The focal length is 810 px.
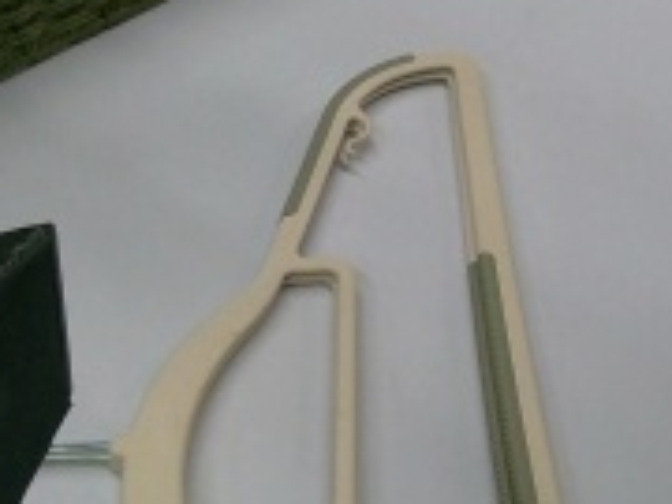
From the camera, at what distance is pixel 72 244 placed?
0.332 metres

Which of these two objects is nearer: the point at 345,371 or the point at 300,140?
the point at 345,371

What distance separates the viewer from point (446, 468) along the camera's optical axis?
247mm

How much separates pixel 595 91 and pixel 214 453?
0.239m

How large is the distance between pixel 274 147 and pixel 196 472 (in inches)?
6.34

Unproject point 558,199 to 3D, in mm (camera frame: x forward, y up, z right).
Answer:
(324, 21, 88)

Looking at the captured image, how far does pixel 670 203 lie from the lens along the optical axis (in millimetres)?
317

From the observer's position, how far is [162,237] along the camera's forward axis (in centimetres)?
33.0

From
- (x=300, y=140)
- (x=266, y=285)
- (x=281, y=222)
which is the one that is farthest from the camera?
(x=300, y=140)

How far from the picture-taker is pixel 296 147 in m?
0.363

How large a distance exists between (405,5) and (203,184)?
171mm

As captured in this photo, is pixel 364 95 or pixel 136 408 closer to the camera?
pixel 136 408

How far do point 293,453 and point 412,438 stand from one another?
37 millimetres

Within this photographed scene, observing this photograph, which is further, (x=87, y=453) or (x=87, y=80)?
(x=87, y=80)

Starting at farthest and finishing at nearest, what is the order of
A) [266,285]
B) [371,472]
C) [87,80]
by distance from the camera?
1. [87,80]
2. [266,285]
3. [371,472]

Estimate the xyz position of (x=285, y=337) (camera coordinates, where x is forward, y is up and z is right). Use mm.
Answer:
(287, -30, -18)

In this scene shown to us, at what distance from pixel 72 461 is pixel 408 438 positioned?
106mm

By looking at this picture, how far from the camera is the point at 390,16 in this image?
43.7cm

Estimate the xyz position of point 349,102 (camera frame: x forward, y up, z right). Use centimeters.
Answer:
(37.1, 6.9, 0.6)

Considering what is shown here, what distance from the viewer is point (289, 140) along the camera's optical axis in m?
0.368

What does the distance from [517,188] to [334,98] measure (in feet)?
0.323

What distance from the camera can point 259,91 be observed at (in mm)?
398

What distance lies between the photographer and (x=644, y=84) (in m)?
0.374
